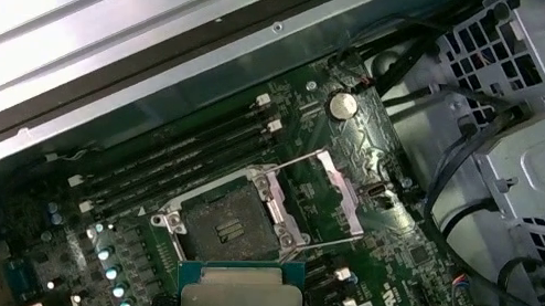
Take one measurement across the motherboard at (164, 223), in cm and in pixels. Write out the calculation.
Actual size ~ 30.6 cm
Opposite edges: (2, 234), (417, 208)
Size in pixels = sqrt((417 - 2)**2 + (234 - 208)**2) = 416 px
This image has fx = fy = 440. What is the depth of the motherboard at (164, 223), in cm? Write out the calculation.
Depth = focal length * actual size / size in pixels = 440 * 30.6 / 416 = 32.4 cm
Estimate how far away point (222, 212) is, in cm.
32.3
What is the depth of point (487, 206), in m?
0.328
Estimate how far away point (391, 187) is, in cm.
32.0
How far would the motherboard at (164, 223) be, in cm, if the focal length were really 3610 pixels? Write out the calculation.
Depth = focal length * actual size / size in pixels = 3610 * 30.6 / 416 = 265.5 cm
